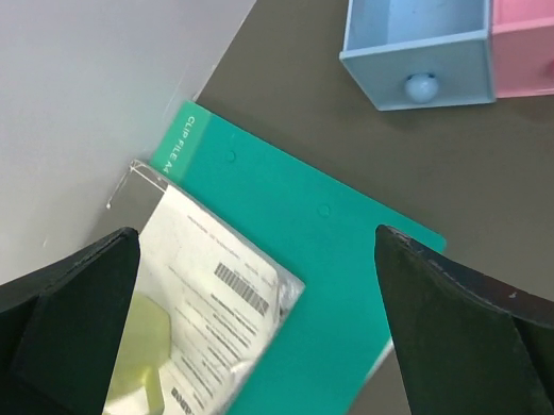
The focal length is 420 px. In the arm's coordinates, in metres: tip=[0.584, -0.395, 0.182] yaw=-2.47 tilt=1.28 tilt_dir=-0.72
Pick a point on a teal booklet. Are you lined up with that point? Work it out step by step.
Teal booklet: pixel (308, 220)
Going straight down, the gripper lands at: (366, 281)
Offset right in the picture ≈ -0.033 m
Offset up in the picture ≈ 0.043 m
Picture right, in the arm's axes = (cos(yaw), sin(yaw)) = (cos(-2.47), sin(-2.47)) = (-0.783, -0.622)
Picture up, in the arm's axes = (-sin(yaw), cos(yaw)) = (0.622, -0.783)
Move = offset right × picture right + offset up × picture up = -0.033 × (-0.783, -0.622) + 0.043 × (0.622, -0.783) = (0.053, -0.013) m
New position = tip + move = (0.584, -0.395) + (0.053, -0.013) = (0.637, -0.408) m
Distance to move = √(0.053² + (-0.013)²) = 0.055 m
Lined up (within 0.02 m)? 0.055 ≥ 0.02, so no
